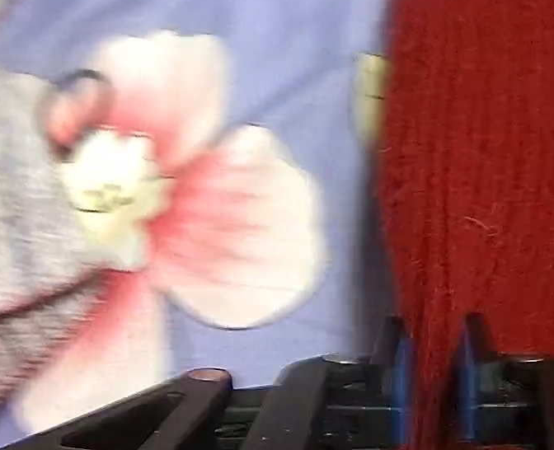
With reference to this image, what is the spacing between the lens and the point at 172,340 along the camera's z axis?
0.696 feet

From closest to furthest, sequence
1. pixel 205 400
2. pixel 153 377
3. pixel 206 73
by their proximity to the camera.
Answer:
pixel 205 400, pixel 153 377, pixel 206 73

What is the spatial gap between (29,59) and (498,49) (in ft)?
0.66

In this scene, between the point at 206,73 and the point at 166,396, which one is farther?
the point at 206,73

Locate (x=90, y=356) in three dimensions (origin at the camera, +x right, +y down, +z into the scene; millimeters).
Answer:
(-68, 46, 212)

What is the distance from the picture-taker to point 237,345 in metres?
0.21

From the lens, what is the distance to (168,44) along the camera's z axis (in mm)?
258

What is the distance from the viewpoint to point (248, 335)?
0.21 meters

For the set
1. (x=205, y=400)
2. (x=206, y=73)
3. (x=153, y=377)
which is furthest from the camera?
(x=206, y=73)

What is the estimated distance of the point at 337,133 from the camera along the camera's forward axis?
23.4 cm

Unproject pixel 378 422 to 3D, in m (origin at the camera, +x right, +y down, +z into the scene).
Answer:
(0.016, 0.034, 0.102)

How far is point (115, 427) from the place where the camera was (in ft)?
0.30

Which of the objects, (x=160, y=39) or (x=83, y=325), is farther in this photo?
(x=160, y=39)

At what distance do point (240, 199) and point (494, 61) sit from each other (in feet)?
0.37

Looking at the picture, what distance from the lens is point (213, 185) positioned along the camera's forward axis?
232mm

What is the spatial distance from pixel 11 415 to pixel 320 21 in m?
0.20

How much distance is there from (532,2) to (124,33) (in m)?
0.18

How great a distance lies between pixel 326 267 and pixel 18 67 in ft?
0.53

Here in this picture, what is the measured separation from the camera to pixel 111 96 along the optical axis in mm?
250

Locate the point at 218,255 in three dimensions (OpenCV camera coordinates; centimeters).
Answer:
(-2.1, 1.1, 22.1)

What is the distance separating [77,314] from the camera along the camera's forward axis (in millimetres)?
216

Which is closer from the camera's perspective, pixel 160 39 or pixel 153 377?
pixel 153 377

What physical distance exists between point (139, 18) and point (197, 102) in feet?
0.18
